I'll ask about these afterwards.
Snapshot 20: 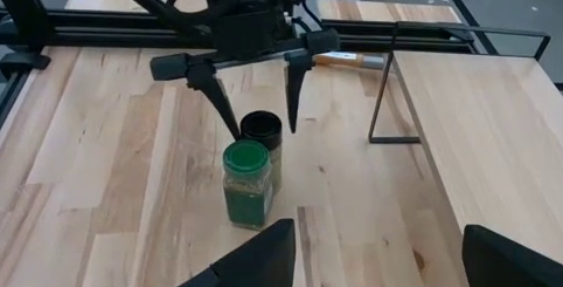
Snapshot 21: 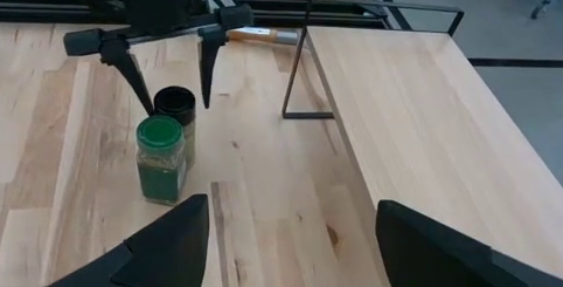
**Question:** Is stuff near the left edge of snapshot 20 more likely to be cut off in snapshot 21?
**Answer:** yes

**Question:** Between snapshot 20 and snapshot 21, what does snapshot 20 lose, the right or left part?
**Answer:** right

